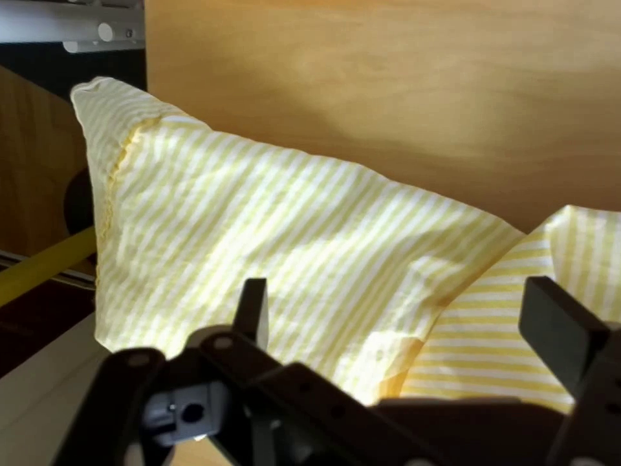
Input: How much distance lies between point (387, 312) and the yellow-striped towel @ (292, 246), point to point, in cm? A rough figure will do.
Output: 7
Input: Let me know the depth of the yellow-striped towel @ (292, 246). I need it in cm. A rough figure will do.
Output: 28
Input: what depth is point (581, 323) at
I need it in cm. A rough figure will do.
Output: 13
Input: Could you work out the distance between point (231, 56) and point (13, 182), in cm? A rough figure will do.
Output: 145
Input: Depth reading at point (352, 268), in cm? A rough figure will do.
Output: 28
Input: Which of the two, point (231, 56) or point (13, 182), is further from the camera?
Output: point (13, 182)
